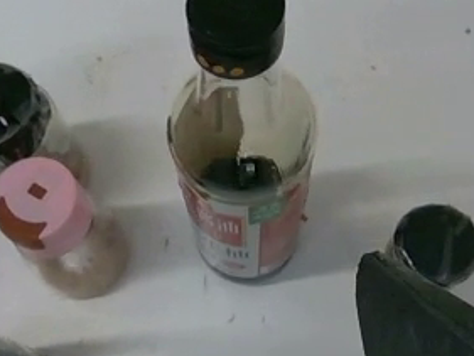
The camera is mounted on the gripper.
I'd like to know the width of the pink-lidded jar @ x=75, y=240. Report lengths in mm. Format: JSON
Answer:
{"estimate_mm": 47}
Estimate how far from the lens the pink-lidded jar @ x=75, y=240 is. Report lengths in mm. Format: JSON
Answer:
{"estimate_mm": 354}
